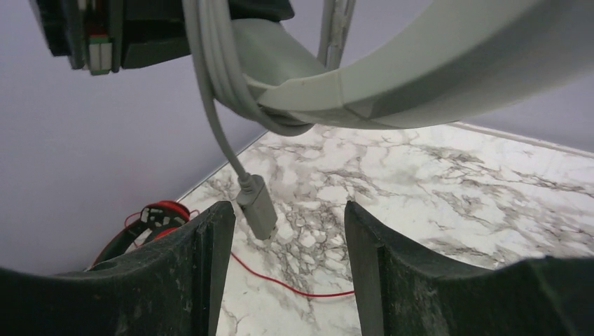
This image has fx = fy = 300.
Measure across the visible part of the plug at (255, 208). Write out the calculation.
True span ≈ 1.6 cm
Edges: (244, 213), (272, 201)
Apparent span = √((272 - 244)² + (213 - 201)²) = 30 px
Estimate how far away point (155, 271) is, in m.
0.07
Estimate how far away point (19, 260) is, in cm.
51.4
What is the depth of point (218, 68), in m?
0.09
